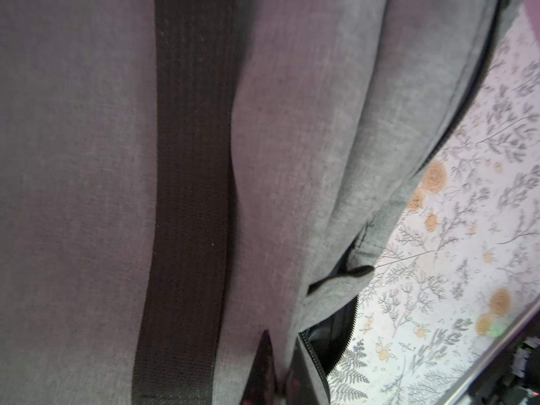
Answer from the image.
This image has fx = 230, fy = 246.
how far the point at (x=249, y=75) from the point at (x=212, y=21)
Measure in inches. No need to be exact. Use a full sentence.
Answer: The Euclidean distance from the point at (x=249, y=75) to the point at (x=212, y=21) measures 1 inch.
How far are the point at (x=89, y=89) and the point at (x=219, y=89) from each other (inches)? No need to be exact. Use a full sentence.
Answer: The segment joining the point at (x=89, y=89) and the point at (x=219, y=89) has a length of 2 inches.
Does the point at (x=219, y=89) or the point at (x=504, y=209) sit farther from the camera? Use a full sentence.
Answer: Comparing how far the point at (x=219, y=89) and the point at (x=504, y=209) are from the camera, the farther is the point at (x=504, y=209).
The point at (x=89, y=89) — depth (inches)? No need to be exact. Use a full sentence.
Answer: The point at (x=89, y=89) sits 4 inches from the camera.
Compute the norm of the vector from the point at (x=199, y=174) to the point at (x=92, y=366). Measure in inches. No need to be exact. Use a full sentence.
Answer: The distance of the point at (x=199, y=174) from the point at (x=92, y=366) is about 4 inches.
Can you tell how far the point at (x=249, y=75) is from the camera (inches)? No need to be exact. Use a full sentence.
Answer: Seen from the camera, the point at (x=249, y=75) lies at a depth of 3 inches.
